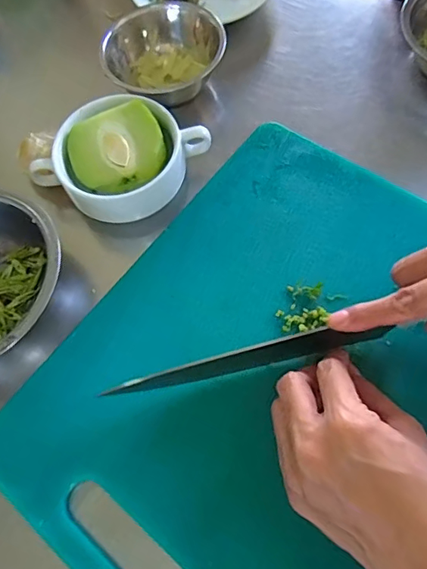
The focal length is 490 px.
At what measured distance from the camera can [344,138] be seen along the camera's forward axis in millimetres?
425

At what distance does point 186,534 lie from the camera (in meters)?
0.318

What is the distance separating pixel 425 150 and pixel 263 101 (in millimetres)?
148

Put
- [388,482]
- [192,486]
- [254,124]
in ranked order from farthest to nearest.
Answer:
[254,124]
[192,486]
[388,482]

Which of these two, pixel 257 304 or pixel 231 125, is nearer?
pixel 257 304

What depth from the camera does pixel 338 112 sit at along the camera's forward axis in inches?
17.16

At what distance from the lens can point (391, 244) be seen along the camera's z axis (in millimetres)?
375

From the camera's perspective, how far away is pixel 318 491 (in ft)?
0.875

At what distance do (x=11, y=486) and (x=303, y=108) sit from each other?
37.9 cm

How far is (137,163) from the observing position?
0.380 meters

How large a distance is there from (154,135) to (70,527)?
28.0 cm

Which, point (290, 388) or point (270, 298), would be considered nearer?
point (290, 388)

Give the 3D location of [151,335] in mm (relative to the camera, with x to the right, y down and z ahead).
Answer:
(-47, 37, 368)

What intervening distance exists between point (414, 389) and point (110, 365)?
20.5cm

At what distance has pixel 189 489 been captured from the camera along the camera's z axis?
1.084 feet

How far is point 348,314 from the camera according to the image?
30.2 cm

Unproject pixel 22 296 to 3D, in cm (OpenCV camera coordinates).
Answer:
(-14.9, 0.9, 38.0)

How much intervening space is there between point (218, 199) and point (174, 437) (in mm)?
183

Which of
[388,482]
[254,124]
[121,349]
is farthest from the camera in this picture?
[254,124]

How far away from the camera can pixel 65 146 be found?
0.390m

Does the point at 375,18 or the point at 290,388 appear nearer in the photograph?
the point at 290,388

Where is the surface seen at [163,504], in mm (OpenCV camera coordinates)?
(-32, 140, 327)

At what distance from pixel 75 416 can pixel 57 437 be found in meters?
0.017
